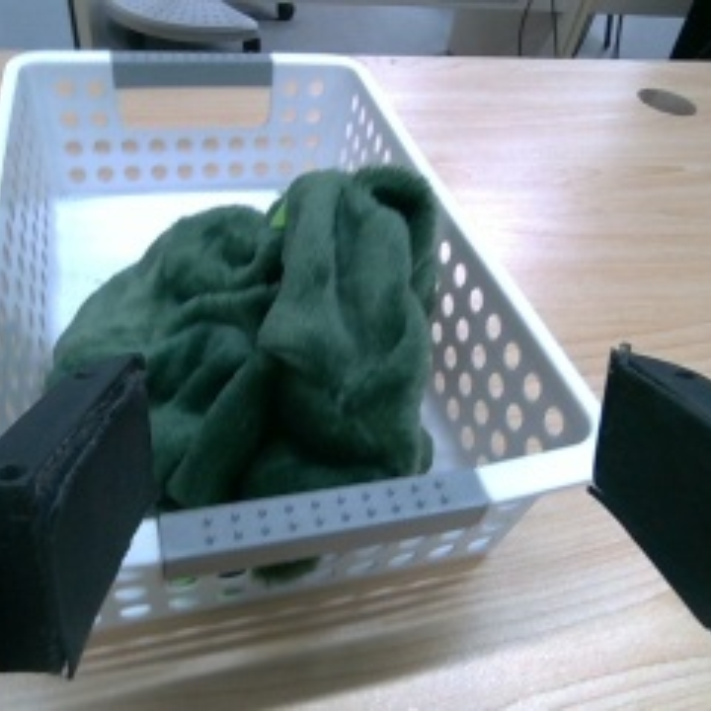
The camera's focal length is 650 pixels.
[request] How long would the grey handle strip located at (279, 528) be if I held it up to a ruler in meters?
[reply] 0.081 m
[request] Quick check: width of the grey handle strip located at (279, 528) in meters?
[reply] 0.015 m
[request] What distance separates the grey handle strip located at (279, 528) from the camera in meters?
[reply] 0.150 m
